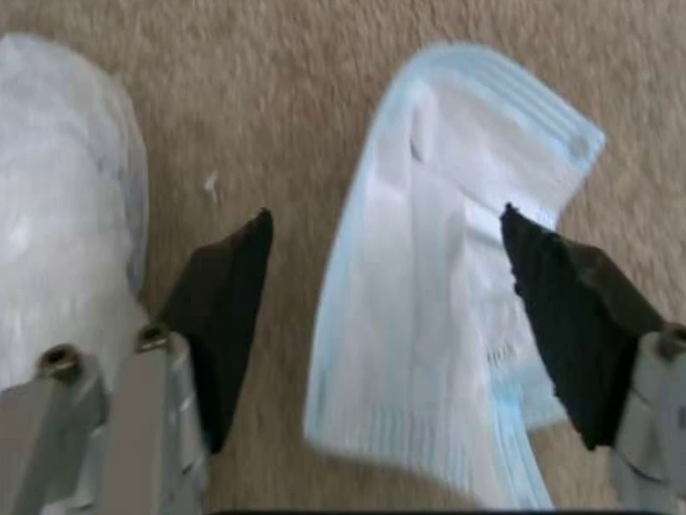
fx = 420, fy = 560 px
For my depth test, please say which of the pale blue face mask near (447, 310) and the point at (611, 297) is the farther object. pale blue face mask near (447, 310)
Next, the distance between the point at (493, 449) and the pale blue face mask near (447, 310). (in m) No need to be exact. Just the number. 0.04
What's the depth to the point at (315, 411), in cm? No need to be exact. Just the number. 14
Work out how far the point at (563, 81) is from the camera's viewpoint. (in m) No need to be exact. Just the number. 0.17
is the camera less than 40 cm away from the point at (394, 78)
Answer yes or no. Yes.
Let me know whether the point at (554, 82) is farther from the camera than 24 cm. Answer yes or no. No.
